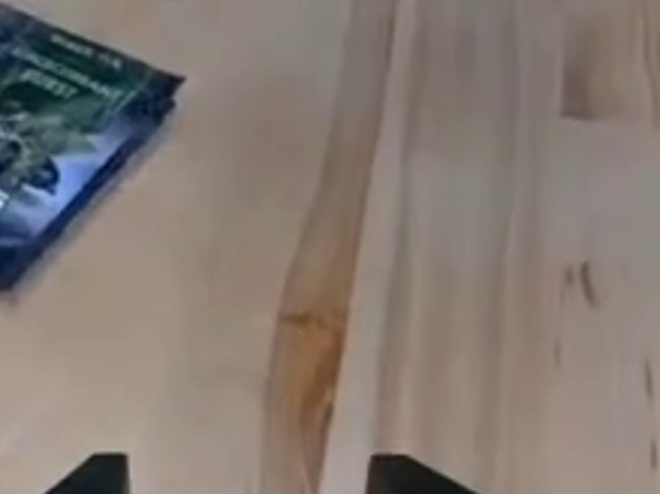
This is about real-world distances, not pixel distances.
pixel (79, 55) / pixel (459, 329) distance: 0.125 meters
nearest to cam (pixel (345, 399)|pixel (79, 55)): Pixel (345, 399)
Euclidean distance pixel (215, 137) to pixel (31, 344): 0.074 meters
pixel (215, 137) distance to camera: 0.253 meters
farther target (pixel (31, 344), pixel (543, 173)): Pixel (543, 173)
range to pixel (459, 329): 0.222 meters
